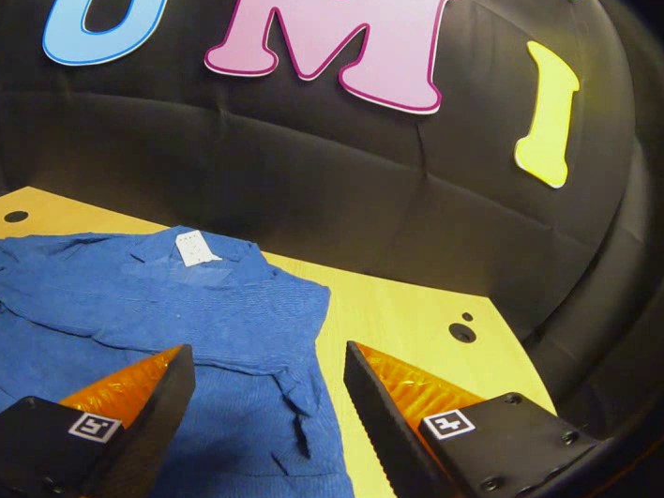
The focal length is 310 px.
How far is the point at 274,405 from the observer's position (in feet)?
0.75

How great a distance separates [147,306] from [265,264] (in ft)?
0.65

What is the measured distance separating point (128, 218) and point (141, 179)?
9.6 cm

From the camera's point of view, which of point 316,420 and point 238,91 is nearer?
point 316,420

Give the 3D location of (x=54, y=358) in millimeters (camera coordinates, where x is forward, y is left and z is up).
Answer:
(166, 238, -123)

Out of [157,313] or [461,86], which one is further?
[461,86]

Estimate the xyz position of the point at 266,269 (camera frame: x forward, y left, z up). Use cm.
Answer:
(43.9, 9.6, -3.6)

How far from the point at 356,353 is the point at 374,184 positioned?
1.164 ft

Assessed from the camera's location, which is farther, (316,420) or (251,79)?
(251,79)

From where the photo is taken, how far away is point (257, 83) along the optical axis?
0.35m

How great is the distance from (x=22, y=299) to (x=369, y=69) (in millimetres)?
550

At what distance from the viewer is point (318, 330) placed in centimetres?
34.3

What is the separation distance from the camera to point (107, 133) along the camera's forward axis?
14.59 inches

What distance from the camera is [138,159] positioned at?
407 millimetres

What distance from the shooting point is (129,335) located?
23.7 cm

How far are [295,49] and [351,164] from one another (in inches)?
8.17

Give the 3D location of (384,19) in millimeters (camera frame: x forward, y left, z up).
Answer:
(297, -100, 352)

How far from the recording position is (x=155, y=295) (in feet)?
1.02

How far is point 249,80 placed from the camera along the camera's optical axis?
34.8cm

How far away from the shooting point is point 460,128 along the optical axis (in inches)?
15.26

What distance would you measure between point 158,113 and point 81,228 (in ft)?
0.86
